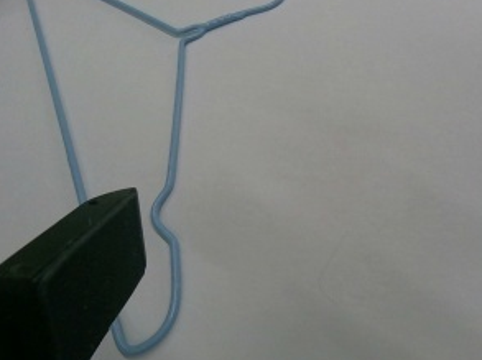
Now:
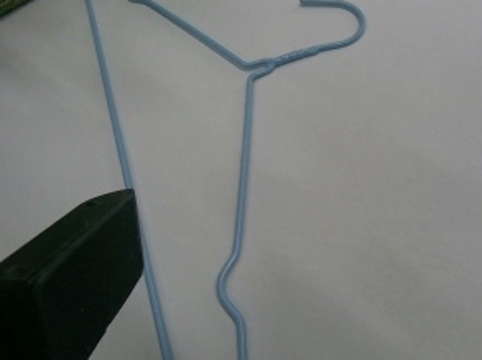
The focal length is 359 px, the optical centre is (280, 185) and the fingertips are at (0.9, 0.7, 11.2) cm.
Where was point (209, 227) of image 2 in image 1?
[144, 168]
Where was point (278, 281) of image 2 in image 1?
[210, 205]
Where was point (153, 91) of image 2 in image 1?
[91, 62]
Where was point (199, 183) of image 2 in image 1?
[135, 133]
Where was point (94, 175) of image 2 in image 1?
[34, 136]
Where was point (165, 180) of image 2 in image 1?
[102, 133]
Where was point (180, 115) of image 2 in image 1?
[116, 80]
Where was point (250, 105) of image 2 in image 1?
[182, 67]
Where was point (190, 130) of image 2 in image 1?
[126, 91]
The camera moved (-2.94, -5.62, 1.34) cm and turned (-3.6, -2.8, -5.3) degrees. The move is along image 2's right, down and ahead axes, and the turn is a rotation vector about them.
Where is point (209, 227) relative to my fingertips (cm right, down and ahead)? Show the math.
Match in image 1: (144, 168)
Lens distortion: small
Corrected for the turn = (144, 168) rotated by (3.6, 2.8, 5.3) degrees = (166, 134)
Disparity in y = 134 − 227 = -93 px
Pixels from centre = 134 − 185 = -51 px
Depth = (focal length × move down − pixels from centre × move ahead) ÷ disparity = (359 × (-5.62) − (-51) × 1.34) ÷ (-93) = (-2017.58 − (-68.34)) ÷ (-93) = -1949.24 ÷ (-93) = 21.0 cm
Right of the camera = (x − centre x) × depth ÷ focal length = (209 − 280) × 21.0 ÷ 359 = -4.2 cm
Down from the camera = (y − centre y) × depth ÷ focal length = (227 − 185) × 21.0 ÷ 359 = 2.5 cm
From the fingertips = (right, down, depth) − fingertips = (-4.2, 2.5, 21.0) − (0.9, 0.7, 11.2) = (-5.1, 1.8, 9.8) cm
Would the fingertips close on that exact spot? no
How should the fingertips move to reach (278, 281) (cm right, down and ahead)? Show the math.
Match in image 1: (210, 205)
Lens distortion: small
Corrected for the turn = (210, 205) rotated by (3.6, 2.8, 5.3) degrees = (228, 177)
Disparity in y = 177 − 281 = -104 px
Pixels from centre = 177 − 185 = -8 px
Depth = (focal length × move down − pixels from centre × move ahead) ÷ disparity = (359 × (-5.62) − (-8) × 1.34) ÷ (-104) = (-2017.58 − (-10.72)) ÷ (-104) = -2006.86 ÷ (-104) = 19.3 cm
Right of the camera = (x − centre x) × depth ÷ focal length = (278 − 280) × 19.3 ÷ 359 = -0.1 cm
Down from the camera = (y − centre y) × depth ÷ focal length = (281 − 185) × 19.3 ÷ 359 = 5.2 cm
From the fingertips = (right, down, depth) − fingertips = (-0.1, 5.2, 19.3) − (0.9, 0.7, 11.2) = (-1.0, 4.5, 8.1) cm
Would the fingertips close on that exact spot? no
